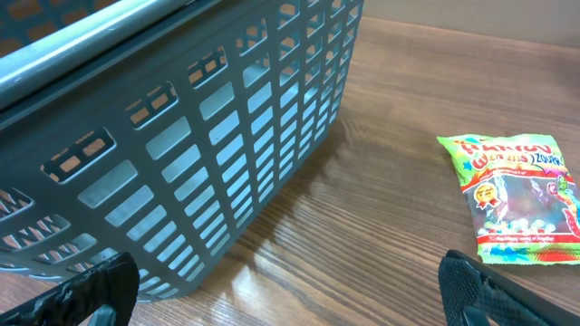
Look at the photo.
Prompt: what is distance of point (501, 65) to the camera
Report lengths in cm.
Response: Looks like 53.0 cm.

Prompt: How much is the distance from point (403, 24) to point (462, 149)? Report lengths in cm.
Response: That's roughly 39.9 cm.

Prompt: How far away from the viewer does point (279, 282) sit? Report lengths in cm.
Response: Roughly 31.6 cm from the viewpoint.

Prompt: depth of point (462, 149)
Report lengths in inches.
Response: Maybe 14.6 in.

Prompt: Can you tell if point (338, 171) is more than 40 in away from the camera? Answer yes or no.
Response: No.

